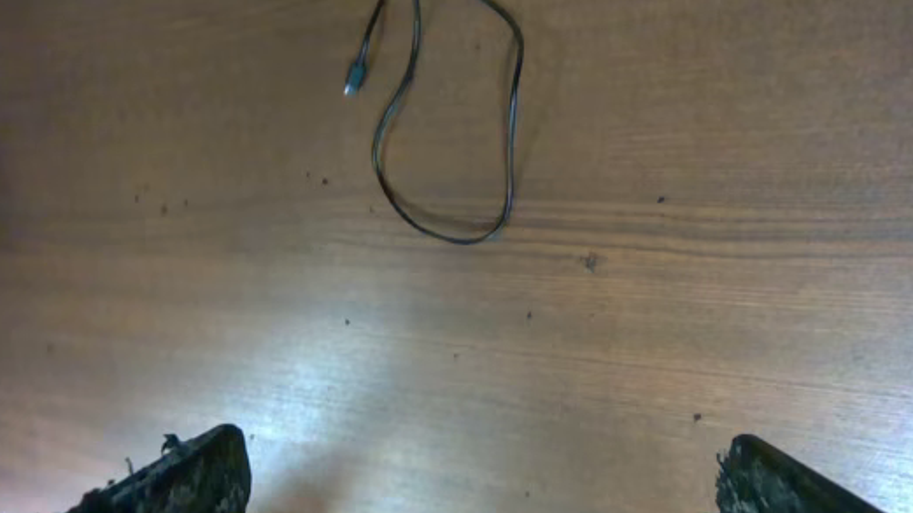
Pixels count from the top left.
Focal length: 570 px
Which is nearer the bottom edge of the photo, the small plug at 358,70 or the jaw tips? The jaw tips are nearer the bottom of the photo than the small plug at 358,70.
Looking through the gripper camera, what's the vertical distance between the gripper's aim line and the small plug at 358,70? Just 0.021 m up.
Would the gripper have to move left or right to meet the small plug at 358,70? Going by the photo, left.
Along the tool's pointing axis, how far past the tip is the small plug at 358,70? 0.337 m from the fingertips.
